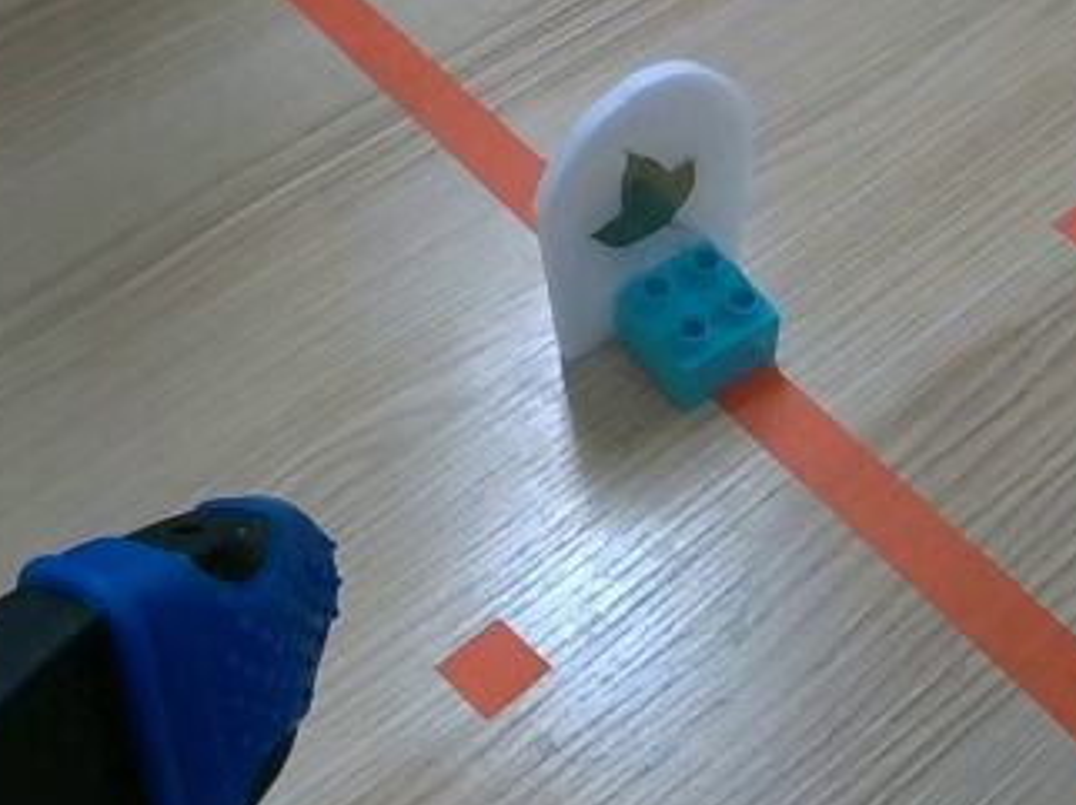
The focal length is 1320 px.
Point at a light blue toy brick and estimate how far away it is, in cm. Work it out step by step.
Position in the image: (693, 322)
Endpoints: (664, 265), (732, 380)
Size in the image = sqrt((732 - 664)^2 + (380 - 265)^2) = 134 px
True size ≈ 3.6 cm
Depth = focal length * true size / size in the image = 1320 * 3.6 / 134 = 35.5 cm
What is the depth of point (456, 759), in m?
0.307
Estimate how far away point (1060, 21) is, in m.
0.432
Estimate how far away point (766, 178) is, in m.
0.401
